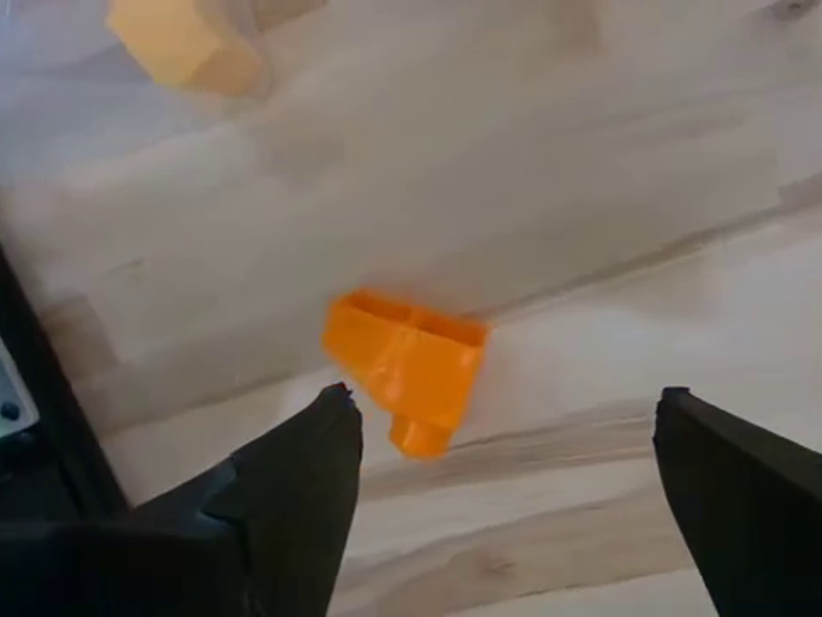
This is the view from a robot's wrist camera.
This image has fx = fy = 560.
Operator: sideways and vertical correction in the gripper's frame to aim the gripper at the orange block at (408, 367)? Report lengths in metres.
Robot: It's 0.031 m to the left and 0.040 m down.
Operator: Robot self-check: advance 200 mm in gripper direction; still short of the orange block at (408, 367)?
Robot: no
